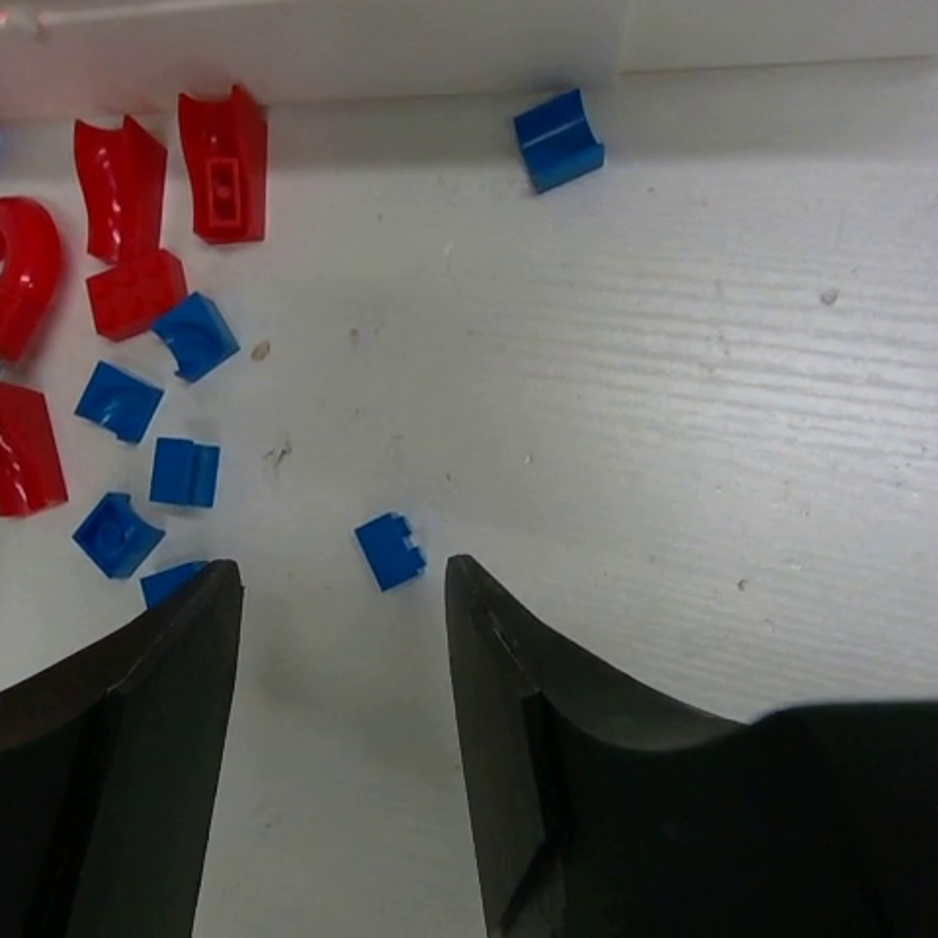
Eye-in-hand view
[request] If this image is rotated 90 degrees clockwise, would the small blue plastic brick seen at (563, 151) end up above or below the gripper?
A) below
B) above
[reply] A
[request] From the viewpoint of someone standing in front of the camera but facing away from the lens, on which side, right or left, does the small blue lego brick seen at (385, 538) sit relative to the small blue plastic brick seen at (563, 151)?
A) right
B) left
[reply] B
